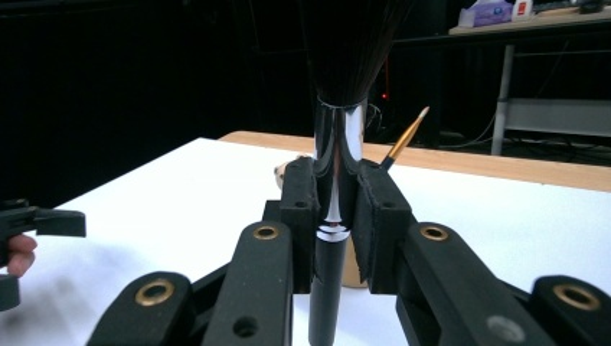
What is the direct line distance between the surface at [348, 225] and the surface at [131, 245]? Round it. Answer in a sentence.
Going straight from the surface at [348, 225] to the surface at [131, 245] covers 34 cm.
Which one is farther, camera-wise: the surface at [348, 302] or the surface at [493, 218]? Answer in a sentence.
As for the surface at [348, 302] and the surface at [493, 218], the farther away is the surface at [493, 218].
Find the distance between the surface at [131, 245] and the camera. Round it. Answer in a sentence.
The camera sees the surface at [131, 245] at a depth of 36 cm.
What's the range from the camera to the surface at [348, 225]? Round it. Answer in a sentence.
The distance between the lens and the surface at [348, 225] is 10 cm.
How far off is the surface at [365, 61] from whoever took this picture? Round it. Answer in a sentence.
The camera depth at the surface at [365, 61] is 7 cm.
What's the distance to the surface at [324, 144] from the camera position? Round it. Answer in a sentence.
From where the picture was taken, the surface at [324, 144] is about 9 cm away.
Tell me the distance between the camera and the surface at [369, 232]. Round it. Answer in a sentence.
The surface at [369, 232] lies at roughly 8 cm from the camera.
